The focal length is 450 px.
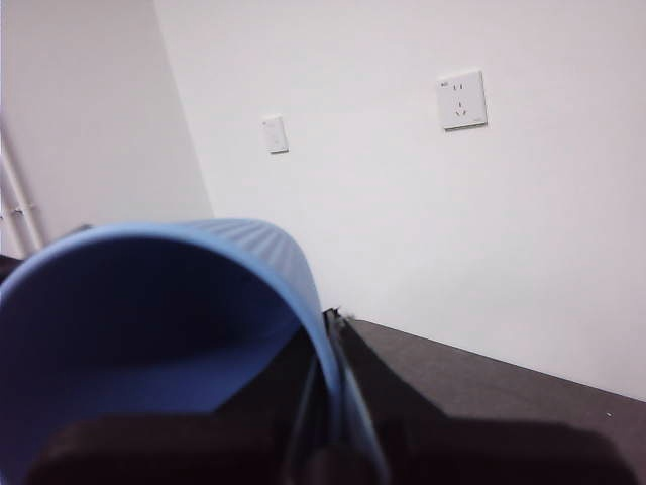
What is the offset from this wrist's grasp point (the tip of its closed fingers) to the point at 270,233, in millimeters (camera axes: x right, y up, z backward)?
(-24, 29, -43)

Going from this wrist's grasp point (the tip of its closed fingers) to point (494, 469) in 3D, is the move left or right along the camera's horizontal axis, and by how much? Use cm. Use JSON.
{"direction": "right", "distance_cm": 1.9}

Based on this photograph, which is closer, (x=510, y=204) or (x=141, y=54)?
(x=510, y=204)

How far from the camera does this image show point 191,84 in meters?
1.326

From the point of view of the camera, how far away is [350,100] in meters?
0.951

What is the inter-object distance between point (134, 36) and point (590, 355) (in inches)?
51.71

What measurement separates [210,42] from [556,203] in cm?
92.9

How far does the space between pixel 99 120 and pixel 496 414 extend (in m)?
1.213

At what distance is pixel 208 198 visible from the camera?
142.7cm

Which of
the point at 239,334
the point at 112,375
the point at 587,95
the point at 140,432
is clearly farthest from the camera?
the point at 587,95

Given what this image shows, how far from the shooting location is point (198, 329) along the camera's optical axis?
18.6 centimetres

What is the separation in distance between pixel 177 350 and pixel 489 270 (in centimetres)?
77.2

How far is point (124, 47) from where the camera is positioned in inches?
48.78

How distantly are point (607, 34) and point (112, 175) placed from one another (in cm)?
122.3

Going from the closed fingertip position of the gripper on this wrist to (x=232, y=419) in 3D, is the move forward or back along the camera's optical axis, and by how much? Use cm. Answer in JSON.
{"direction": "back", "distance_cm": 7.6}

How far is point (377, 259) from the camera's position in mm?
1056

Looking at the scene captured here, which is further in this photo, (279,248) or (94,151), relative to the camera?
(94,151)

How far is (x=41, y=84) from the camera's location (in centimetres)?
119.2

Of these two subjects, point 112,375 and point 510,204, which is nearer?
point 112,375

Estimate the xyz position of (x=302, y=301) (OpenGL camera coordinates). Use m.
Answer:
(-0.006, -0.013, -0.096)

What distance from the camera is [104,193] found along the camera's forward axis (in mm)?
1315

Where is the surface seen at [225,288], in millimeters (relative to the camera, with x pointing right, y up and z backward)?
(-46, -20, -196)

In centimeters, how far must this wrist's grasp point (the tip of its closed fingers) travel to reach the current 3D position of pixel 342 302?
107.2

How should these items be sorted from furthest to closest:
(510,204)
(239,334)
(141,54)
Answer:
(141,54) > (510,204) > (239,334)

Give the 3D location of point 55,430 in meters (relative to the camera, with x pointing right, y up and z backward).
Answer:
(-0.073, -0.050, -0.120)

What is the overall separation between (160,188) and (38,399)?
1338 millimetres

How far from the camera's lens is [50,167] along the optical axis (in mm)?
1250
